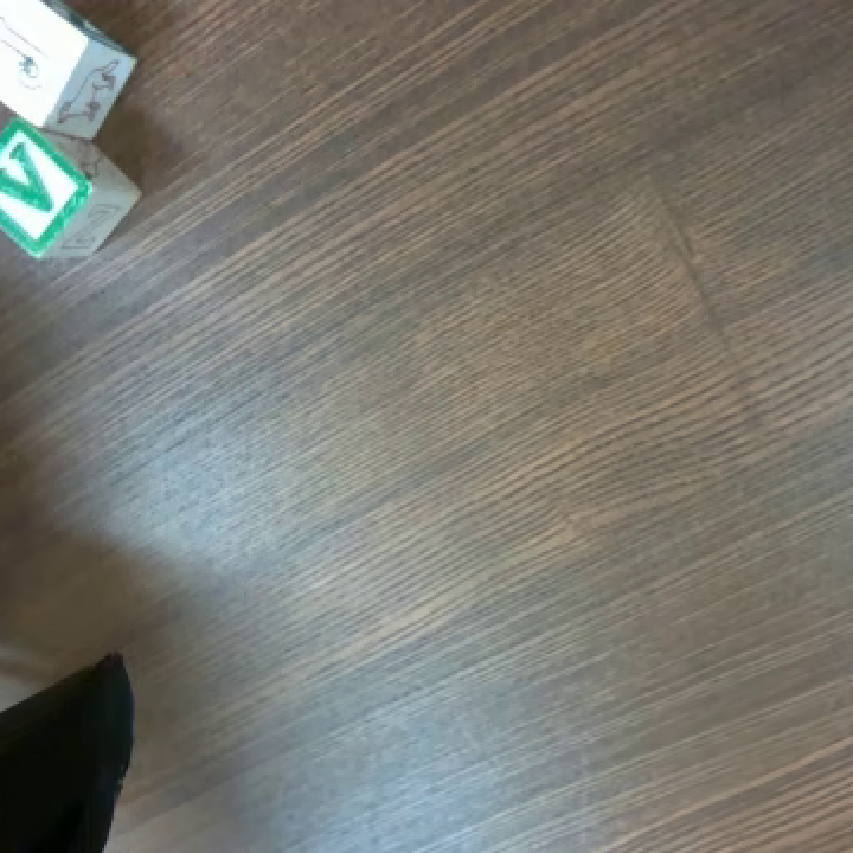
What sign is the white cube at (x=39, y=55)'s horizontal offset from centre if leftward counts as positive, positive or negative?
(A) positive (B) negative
A
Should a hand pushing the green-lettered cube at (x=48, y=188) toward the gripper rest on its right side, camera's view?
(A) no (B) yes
A
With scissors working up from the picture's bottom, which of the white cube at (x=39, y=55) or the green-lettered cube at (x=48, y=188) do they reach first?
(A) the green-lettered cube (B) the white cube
A
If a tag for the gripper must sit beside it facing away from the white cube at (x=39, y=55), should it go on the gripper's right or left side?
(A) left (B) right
B
